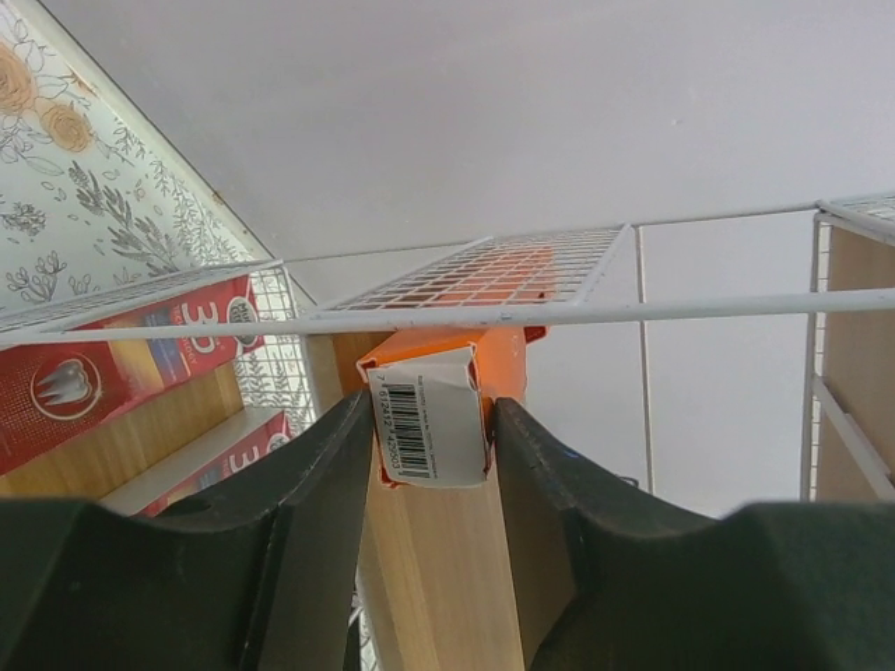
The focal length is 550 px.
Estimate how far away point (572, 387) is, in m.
0.628
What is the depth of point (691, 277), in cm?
44.2
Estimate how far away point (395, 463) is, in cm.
14.6
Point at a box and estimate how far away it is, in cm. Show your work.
Location: (437, 380)
Edges: (451, 328), (454, 486)
Apparent size = sqrt((454 - 451)^2 + (486 - 328)^2) = 158 px
True size: about 4.1 cm
Depth = focal length * true size / apparent size = 550 * 4.1 / 158 = 14.3 cm
